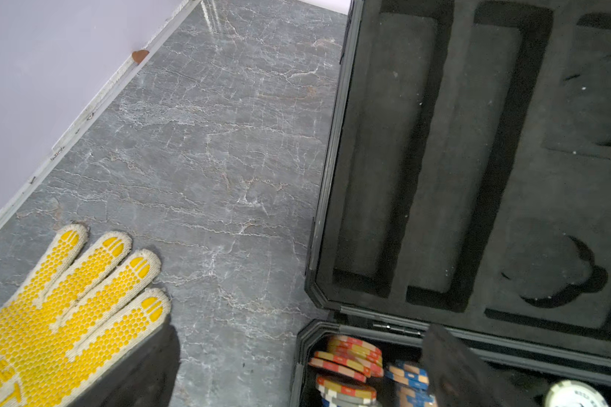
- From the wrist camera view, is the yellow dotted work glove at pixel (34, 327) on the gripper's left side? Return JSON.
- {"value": true}
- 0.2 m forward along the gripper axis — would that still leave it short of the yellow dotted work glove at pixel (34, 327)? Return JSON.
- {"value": false}
